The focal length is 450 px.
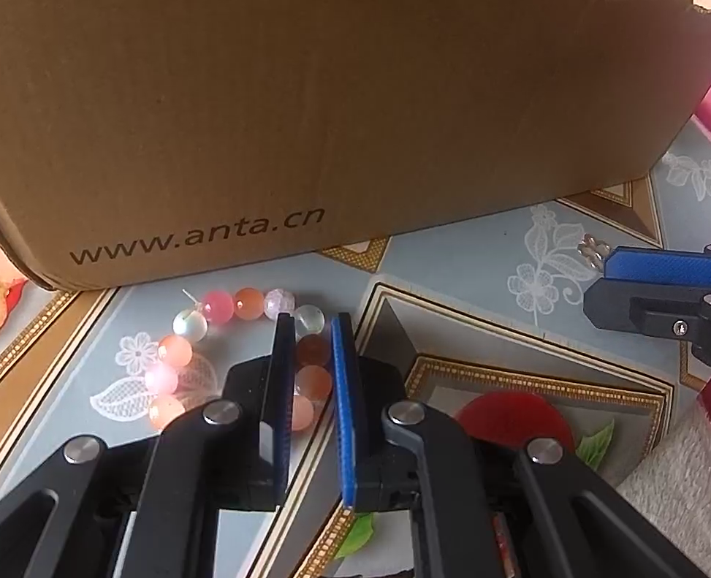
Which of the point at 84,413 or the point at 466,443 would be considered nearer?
the point at 466,443

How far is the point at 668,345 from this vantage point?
0.16 meters

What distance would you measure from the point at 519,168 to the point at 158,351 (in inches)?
5.37

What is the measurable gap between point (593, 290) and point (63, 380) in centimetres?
17.6

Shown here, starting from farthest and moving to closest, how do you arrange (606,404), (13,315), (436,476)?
(606,404), (13,315), (436,476)

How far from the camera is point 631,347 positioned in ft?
0.51

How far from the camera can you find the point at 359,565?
0.10 metres

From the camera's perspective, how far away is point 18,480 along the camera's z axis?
0.09m

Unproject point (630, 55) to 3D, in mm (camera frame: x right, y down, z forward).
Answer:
(95, -72, 114)

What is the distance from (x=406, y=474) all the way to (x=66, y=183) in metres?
0.10

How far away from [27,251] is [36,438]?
0.179 ft

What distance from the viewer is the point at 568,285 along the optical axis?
166 millimetres

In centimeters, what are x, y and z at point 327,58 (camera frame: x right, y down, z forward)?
(-0.5, -4.7, 8.3)

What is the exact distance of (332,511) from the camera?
11.2 centimetres

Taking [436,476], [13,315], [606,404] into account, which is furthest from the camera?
[606,404]

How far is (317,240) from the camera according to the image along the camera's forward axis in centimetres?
14.6

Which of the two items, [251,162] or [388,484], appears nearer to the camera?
[388,484]

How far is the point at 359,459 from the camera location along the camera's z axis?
0.257 feet

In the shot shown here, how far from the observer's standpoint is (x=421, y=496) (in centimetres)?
6.8

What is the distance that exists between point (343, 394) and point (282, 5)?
0.252ft

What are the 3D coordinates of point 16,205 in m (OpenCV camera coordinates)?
(-0.082, -0.017, 0.085)

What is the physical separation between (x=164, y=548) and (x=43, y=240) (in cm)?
8.9

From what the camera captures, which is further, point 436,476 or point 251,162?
point 251,162
